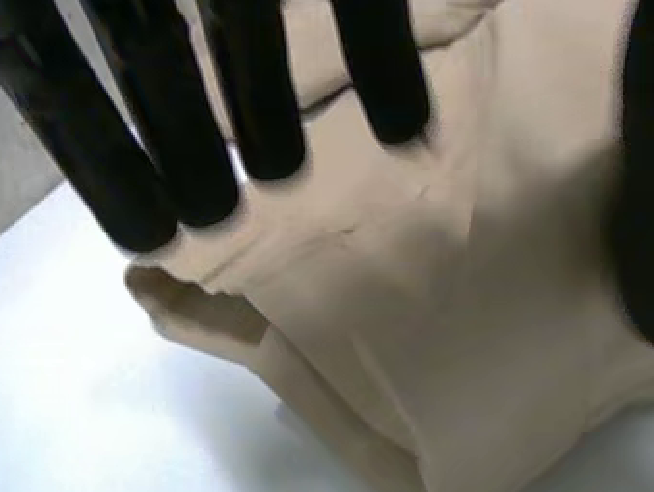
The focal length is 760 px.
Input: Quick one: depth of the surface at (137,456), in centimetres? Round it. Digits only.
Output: 24
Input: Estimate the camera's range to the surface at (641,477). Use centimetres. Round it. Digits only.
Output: 14
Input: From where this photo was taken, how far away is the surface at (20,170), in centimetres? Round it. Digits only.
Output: 58
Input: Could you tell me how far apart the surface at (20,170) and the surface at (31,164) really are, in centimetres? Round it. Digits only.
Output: 1
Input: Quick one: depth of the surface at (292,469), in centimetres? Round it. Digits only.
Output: 20
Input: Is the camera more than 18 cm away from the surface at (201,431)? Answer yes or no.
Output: yes
